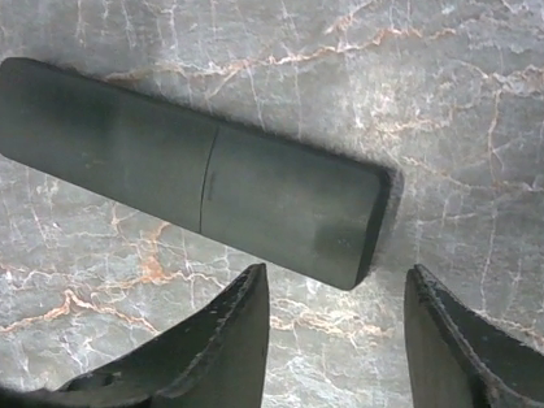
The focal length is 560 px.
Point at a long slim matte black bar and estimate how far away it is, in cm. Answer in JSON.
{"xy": [286, 200], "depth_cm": 17.0}
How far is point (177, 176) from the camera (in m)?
0.182
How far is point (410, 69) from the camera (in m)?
0.162
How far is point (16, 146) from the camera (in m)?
0.207
